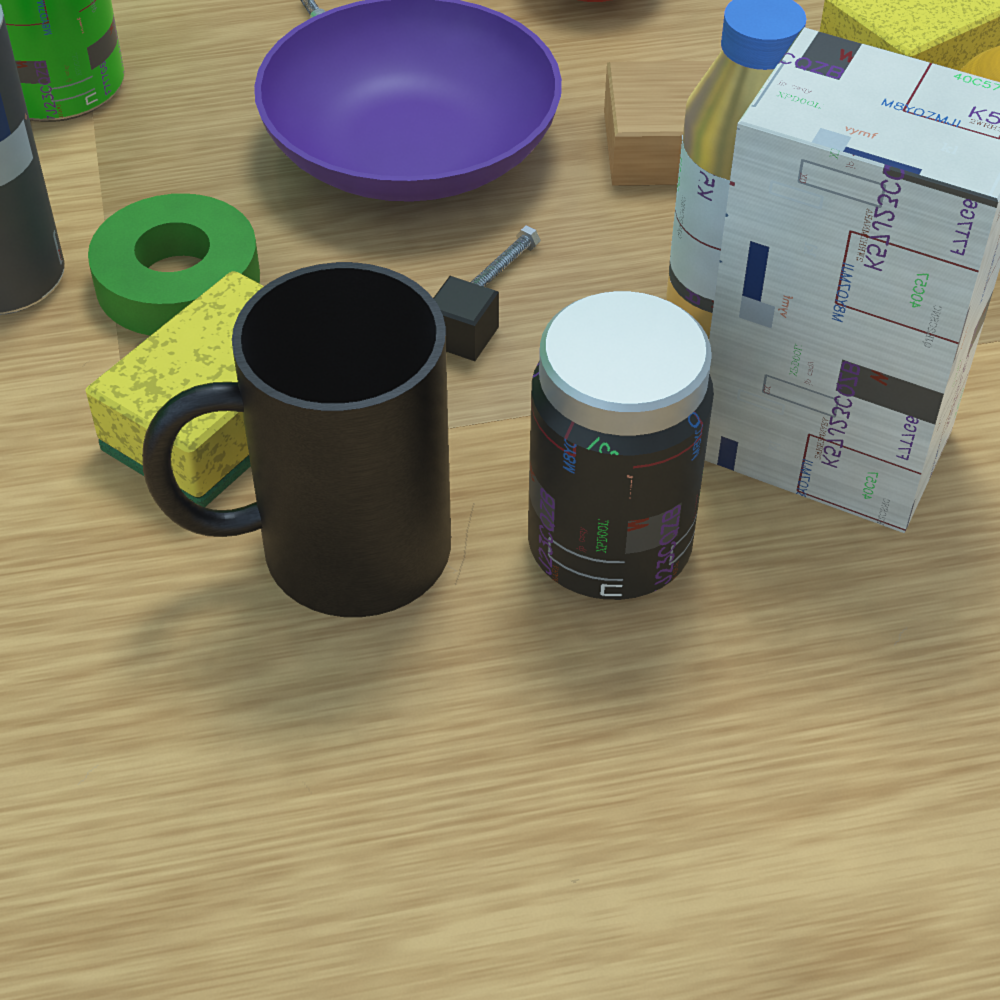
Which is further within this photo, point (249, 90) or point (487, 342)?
point (249, 90)

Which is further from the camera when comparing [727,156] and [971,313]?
[727,156]

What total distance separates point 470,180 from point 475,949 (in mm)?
346

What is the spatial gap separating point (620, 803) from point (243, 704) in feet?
0.45

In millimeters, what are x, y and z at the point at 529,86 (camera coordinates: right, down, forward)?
(14, -194, 812)

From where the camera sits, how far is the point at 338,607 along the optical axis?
0.63 meters

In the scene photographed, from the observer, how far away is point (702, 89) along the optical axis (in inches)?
26.01

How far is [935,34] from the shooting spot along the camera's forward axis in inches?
32.06

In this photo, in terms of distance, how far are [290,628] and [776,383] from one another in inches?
7.83

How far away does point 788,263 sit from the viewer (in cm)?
59.4

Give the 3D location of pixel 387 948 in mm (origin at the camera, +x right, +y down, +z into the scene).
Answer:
(-36, 142, 549)

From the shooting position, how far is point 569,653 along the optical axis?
62.4 centimetres

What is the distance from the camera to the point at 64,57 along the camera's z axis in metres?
0.80

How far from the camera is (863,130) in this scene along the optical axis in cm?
55.9

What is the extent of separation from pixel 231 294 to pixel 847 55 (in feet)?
0.85

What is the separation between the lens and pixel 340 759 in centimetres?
59.4

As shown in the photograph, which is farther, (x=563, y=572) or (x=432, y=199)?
(x=432, y=199)
